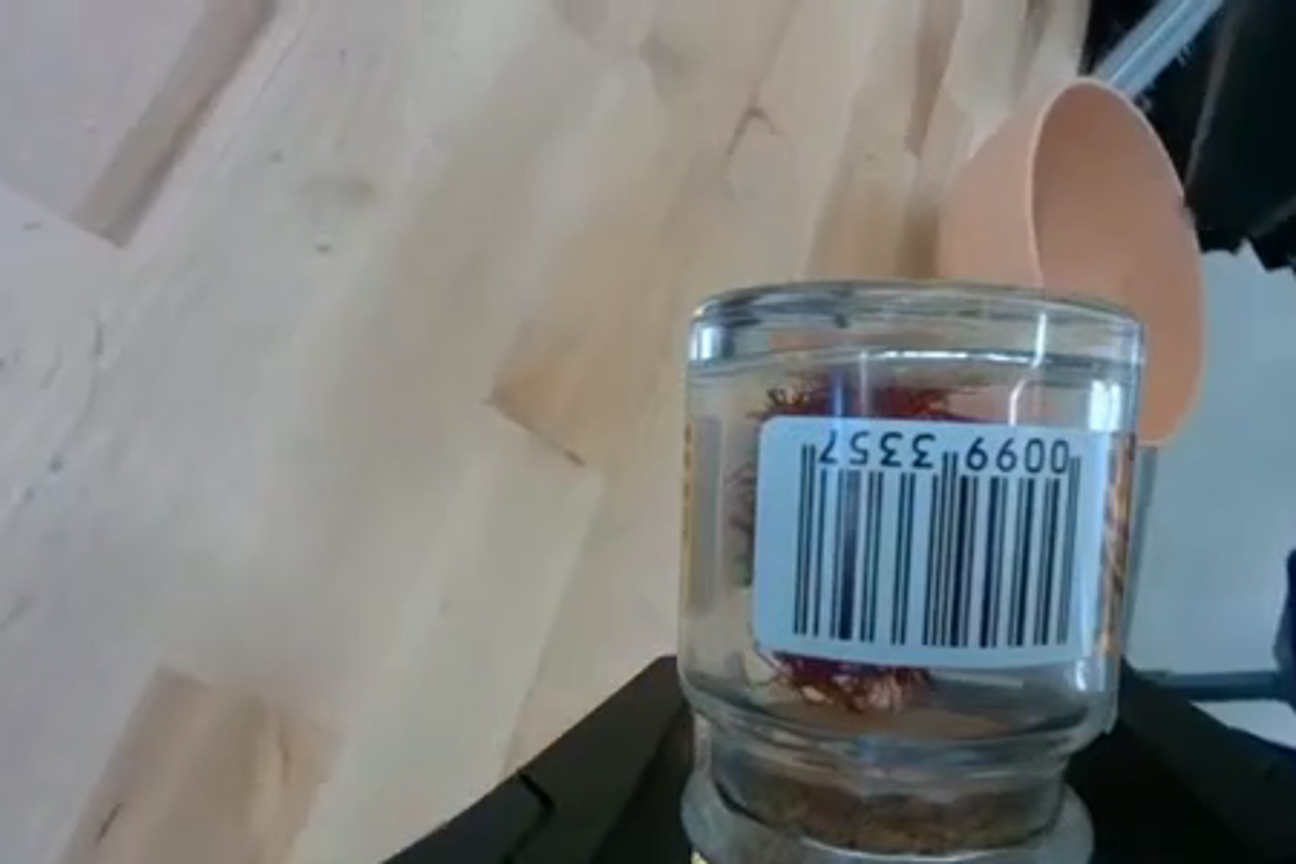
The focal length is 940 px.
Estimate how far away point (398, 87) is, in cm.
24.9
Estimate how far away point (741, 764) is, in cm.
7.7
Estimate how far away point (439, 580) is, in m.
0.247
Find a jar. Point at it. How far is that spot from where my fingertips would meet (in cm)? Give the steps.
Where the fingertips would meet: at (863, 690), depth ≈ 11.0 cm
Jar: at (914, 407), depth ≈ 6.9 cm
Forward = object depth − fingertip depth = 6.9 − 11.0 = -4.1 cm
Right of the fingertips ≈ 0.0 cm
Down from the fingertips ≈ -2.8 cm
Distance = √(forward² + right² + down²) = √((-4.1)² + 0.0² + (-2.8)²) = 5.0 cm
